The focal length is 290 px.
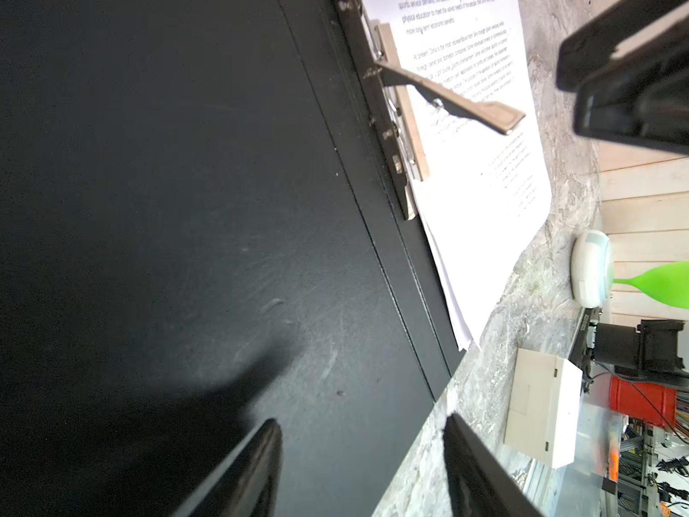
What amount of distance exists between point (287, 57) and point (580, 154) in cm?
52.1

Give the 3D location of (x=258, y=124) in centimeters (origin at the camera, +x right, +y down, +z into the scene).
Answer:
(-2.9, -4.3, 10.3)

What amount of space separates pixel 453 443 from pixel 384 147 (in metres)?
0.12

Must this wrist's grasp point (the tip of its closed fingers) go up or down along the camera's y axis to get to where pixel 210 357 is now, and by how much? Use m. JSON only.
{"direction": "up", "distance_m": 0.024}

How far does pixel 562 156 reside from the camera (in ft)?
1.22

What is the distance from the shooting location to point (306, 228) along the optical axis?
0.12 m

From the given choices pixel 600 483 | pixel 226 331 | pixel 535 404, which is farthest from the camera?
pixel 600 483

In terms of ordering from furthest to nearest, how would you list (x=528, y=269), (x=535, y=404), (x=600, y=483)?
(x=600, y=483)
(x=528, y=269)
(x=535, y=404)

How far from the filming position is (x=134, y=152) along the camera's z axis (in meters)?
0.08

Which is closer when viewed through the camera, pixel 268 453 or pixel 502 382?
pixel 268 453

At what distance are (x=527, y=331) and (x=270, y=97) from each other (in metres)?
0.31

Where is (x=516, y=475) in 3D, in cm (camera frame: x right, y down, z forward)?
(17.6, 20.7, 27.9)

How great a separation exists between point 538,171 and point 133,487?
0.35 meters

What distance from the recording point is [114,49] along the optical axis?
0.08 metres

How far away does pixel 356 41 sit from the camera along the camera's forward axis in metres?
0.12

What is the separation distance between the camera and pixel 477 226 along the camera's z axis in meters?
0.20

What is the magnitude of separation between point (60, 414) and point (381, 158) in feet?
0.45

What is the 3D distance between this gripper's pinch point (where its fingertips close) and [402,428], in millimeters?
77

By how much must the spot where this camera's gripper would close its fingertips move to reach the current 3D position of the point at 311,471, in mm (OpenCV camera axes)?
(-18, 28, 25)

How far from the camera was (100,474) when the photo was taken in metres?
0.08

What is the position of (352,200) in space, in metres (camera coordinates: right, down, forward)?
(0.004, -0.024, 0.131)

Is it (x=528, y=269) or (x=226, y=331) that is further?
(x=528, y=269)

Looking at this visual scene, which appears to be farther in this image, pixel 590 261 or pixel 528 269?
pixel 590 261

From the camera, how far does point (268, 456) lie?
8.0cm

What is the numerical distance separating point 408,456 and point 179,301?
0.486 feet

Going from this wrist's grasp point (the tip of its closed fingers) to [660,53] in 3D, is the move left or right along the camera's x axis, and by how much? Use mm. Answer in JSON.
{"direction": "right", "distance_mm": 74}

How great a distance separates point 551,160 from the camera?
340 millimetres
